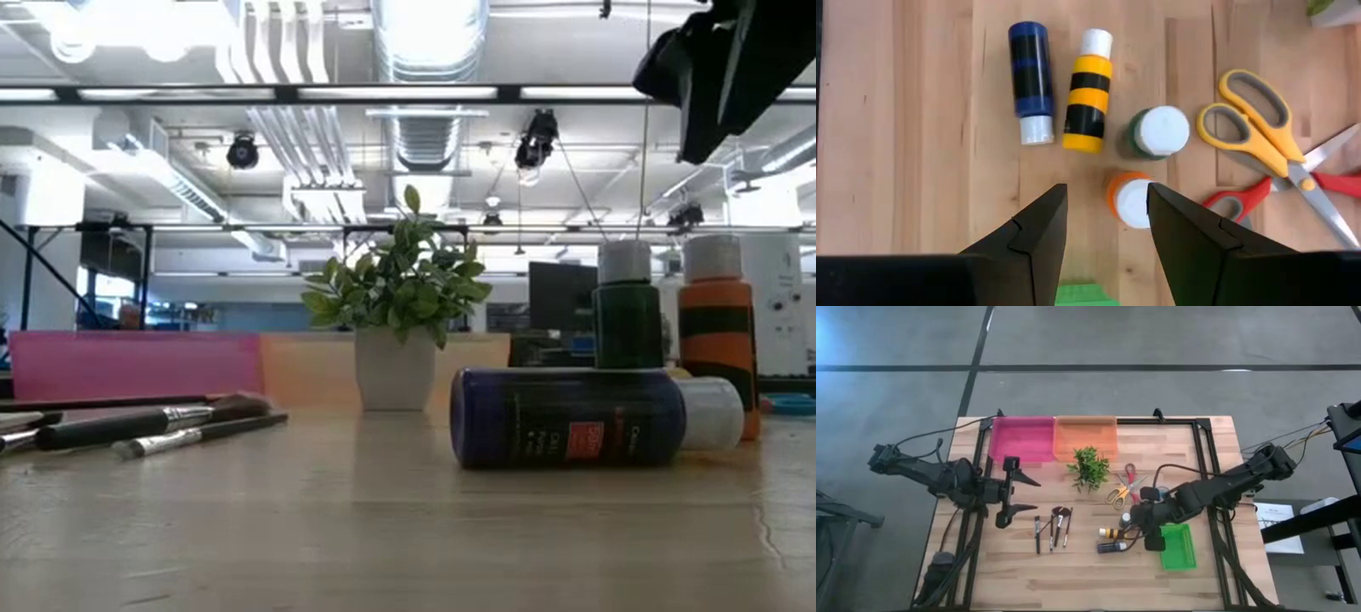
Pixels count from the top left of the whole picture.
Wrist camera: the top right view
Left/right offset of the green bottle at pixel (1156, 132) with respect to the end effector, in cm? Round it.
Right: 3 cm
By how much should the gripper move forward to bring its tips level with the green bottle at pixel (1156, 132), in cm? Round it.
5 cm
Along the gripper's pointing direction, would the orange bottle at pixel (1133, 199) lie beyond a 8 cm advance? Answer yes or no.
No
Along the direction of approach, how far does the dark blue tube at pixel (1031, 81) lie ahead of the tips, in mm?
131 mm
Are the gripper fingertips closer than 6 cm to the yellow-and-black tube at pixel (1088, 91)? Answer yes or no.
No
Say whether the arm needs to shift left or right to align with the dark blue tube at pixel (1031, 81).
Left
